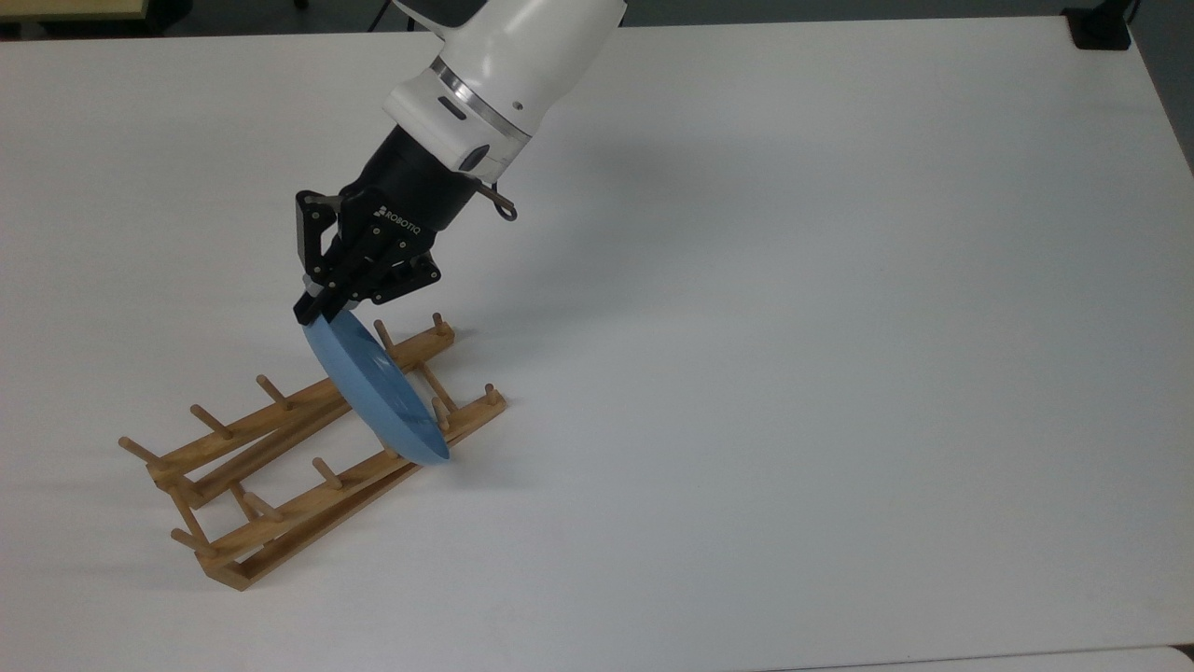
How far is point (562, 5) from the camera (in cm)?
55.9
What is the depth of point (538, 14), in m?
0.560
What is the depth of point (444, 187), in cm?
60.3
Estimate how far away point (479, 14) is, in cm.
57.3
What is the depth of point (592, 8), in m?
0.566
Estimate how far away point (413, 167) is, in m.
0.593
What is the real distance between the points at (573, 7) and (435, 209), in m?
0.172
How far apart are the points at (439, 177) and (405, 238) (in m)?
0.065
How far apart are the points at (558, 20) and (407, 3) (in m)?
0.118
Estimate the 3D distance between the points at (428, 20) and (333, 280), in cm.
20.6
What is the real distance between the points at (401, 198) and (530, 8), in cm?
15.9
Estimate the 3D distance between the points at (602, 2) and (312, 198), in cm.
24.8
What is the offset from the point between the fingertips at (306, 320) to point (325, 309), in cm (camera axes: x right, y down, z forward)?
1.7, -0.9, -0.6
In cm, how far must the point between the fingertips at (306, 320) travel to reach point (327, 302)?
2.4
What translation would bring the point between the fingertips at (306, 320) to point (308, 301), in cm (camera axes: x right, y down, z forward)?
0.8, -1.5, -1.8
